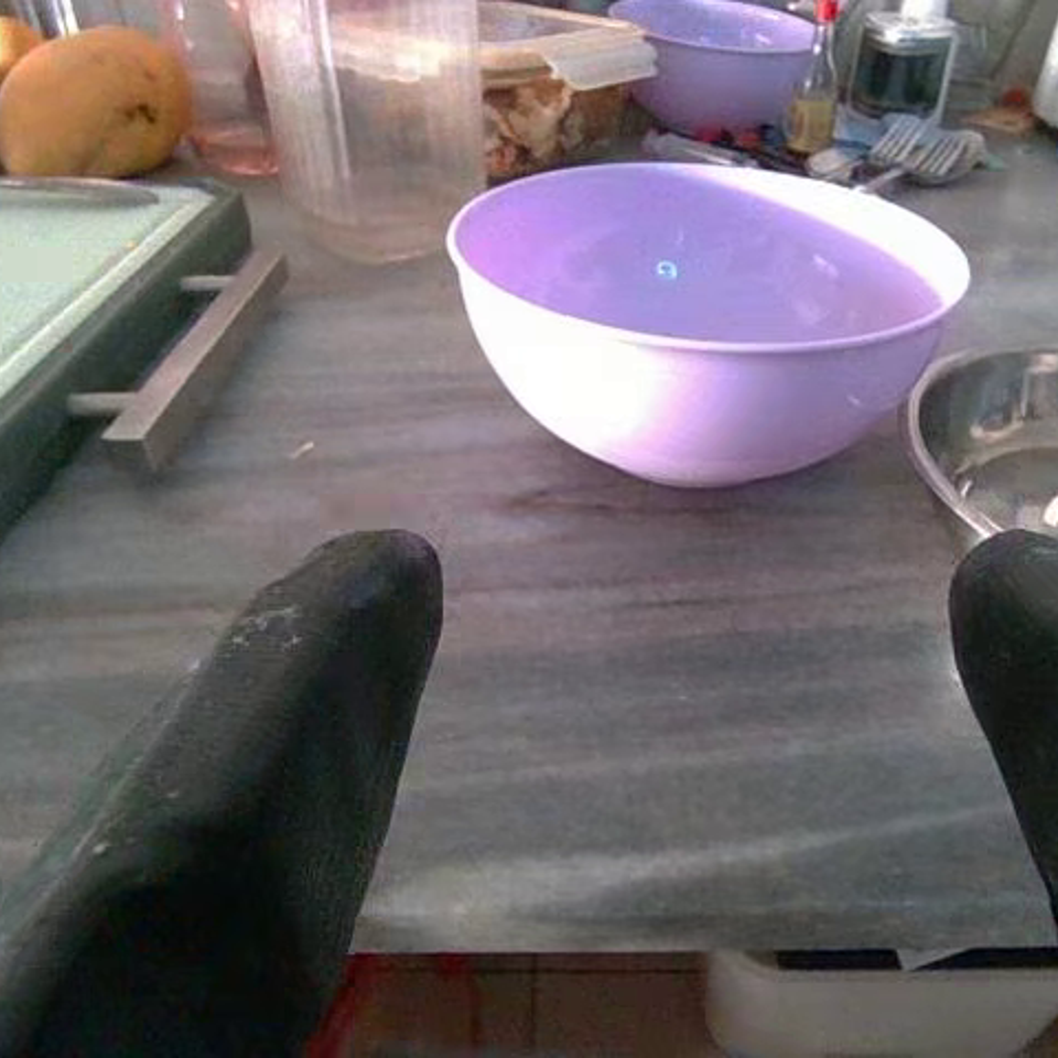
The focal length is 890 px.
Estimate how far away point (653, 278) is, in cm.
29.3
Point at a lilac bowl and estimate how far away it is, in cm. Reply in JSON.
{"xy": [708, 325], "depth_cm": 29.2}
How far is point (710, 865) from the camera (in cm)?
16.0
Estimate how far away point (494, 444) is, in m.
0.27
